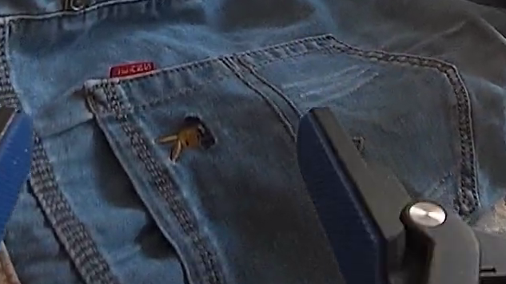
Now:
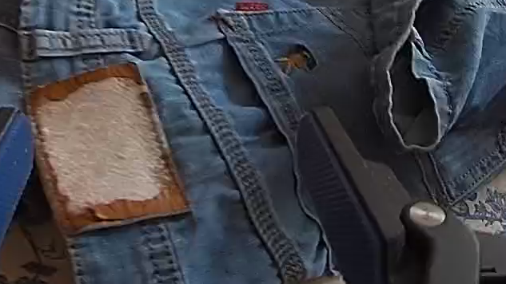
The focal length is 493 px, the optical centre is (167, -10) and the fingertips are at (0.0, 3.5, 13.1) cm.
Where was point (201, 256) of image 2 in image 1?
out of view
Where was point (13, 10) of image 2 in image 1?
out of view
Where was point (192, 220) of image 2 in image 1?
out of view
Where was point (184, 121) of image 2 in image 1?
[36, 245]
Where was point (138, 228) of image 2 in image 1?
out of view
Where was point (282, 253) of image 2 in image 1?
out of view
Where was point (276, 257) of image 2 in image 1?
out of view
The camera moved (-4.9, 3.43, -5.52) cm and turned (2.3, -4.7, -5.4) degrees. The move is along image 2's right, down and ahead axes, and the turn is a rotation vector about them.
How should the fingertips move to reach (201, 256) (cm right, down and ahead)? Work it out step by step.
In image 1: out of view, so can't triangulate
Estimated depth ≈ 17.3 cm
Right of the camera ≈ 1.3 cm
Down from the camera ≈ 10.5 cm
From the fingertips = (right, down, depth) - fingertips = (1.3, 10.5, 17.3) - (0.0, 3.5, 13.1) = (1.3, 7.0, 4.2) cm
Between the fingers? no
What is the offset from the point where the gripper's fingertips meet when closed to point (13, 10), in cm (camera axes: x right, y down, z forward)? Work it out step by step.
In image 1: out of view, so can't triangulate
Estimated depth ≈ 23.5 cm
Right of the camera ≈ -7.6 cm
Down from the camera ≈ 1.0 cm
From the fingertips = (right, down, depth) - fingertips = (-7.6, 1.0, 23.5) - (0.0, 3.5, 13.1) = (-7.6, -2.5, 10.4) cm
Between the fingers? no
